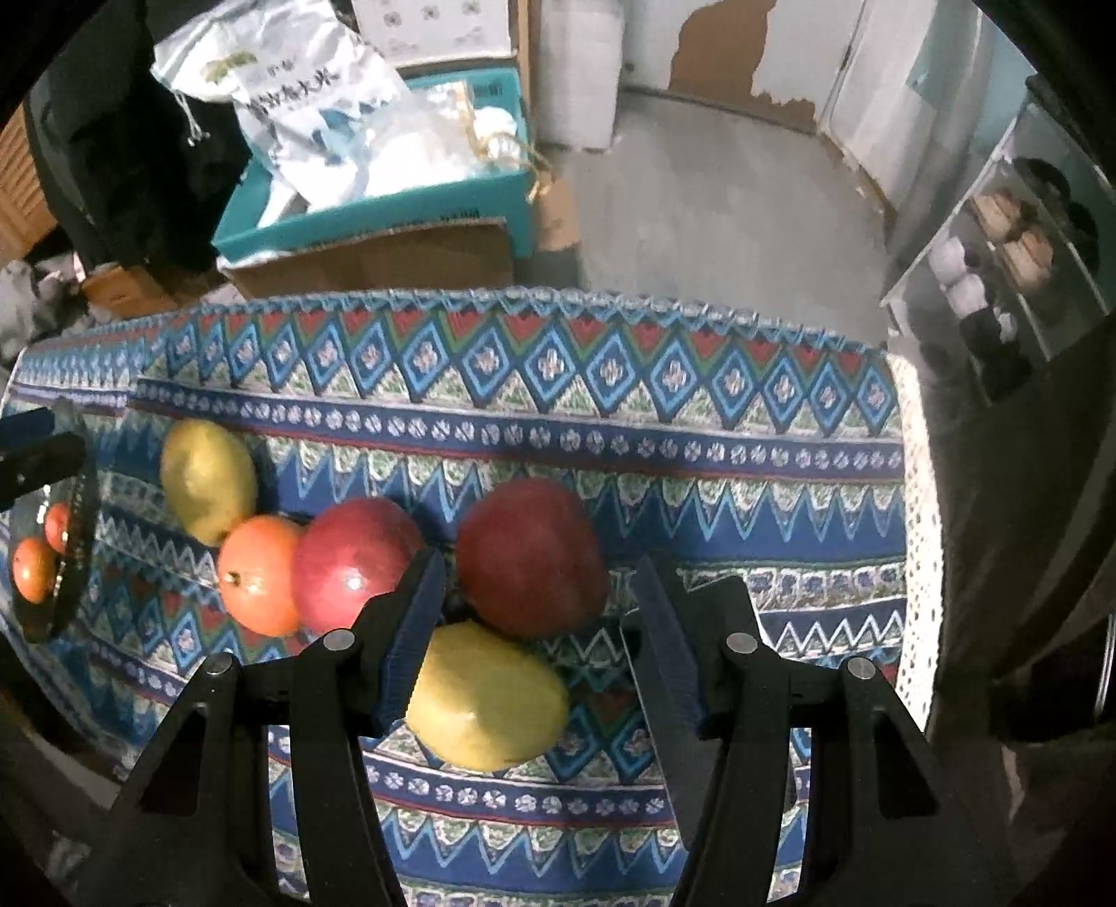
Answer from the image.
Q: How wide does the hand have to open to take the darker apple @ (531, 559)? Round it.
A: 6 cm
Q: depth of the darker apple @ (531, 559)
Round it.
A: 16 cm
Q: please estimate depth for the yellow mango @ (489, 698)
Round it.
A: 15 cm
